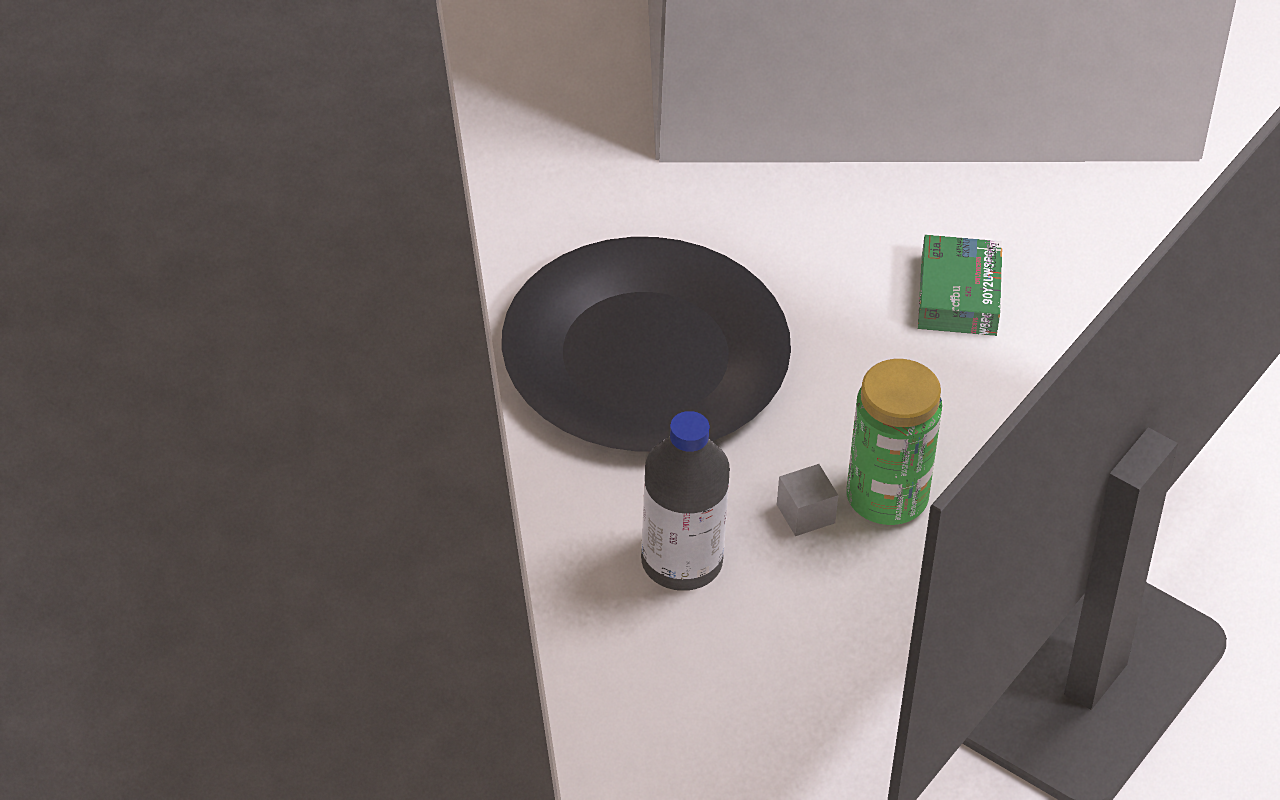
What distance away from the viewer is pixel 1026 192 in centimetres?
300.5

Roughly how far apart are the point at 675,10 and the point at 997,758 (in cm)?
71.8

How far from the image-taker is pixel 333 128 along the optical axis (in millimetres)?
4016

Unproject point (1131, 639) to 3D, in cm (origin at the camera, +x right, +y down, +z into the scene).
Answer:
(38.3, 18.7, 262.0)

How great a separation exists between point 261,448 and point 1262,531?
131.2 cm

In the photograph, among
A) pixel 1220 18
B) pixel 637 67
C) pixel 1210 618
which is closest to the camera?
pixel 1210 618

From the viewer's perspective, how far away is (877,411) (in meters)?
2.65

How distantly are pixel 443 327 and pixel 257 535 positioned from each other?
0.36m

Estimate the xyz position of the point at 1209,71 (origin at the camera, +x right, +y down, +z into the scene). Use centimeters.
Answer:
(50.0, -28.8, 295.2)

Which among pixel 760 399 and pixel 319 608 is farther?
pixel 319 608

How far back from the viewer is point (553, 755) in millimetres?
2591

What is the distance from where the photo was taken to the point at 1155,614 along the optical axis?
2684 mm

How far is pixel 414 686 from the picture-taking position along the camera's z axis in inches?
137.01

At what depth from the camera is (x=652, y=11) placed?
3.07m

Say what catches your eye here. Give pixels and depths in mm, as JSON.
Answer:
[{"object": "cube", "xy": [807, 499], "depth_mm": 2718}, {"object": "jar", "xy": [894, 441], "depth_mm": 2663}]

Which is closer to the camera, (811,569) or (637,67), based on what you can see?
(811,569)

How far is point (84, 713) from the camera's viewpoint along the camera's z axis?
11.307 ft

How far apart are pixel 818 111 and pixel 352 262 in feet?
3.37
